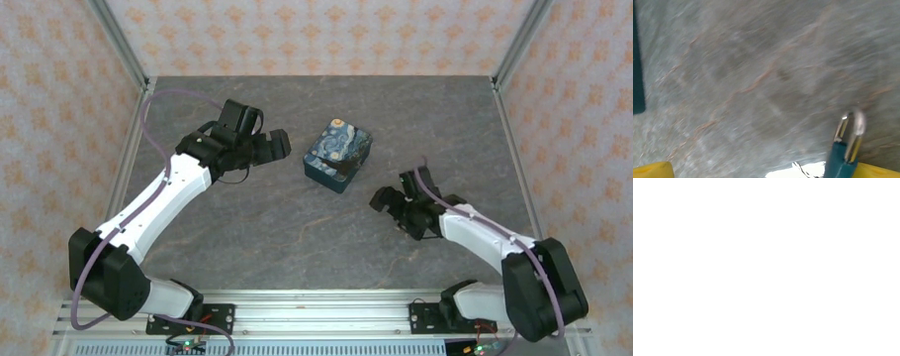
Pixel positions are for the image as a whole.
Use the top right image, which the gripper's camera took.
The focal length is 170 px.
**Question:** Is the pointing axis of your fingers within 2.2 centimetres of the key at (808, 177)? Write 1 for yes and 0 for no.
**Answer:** 0

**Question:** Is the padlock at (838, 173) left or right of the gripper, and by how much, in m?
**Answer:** 0.039 metres to the right, approximately.

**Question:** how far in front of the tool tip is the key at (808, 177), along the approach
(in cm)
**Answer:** That'd be 1.1 centimetres.

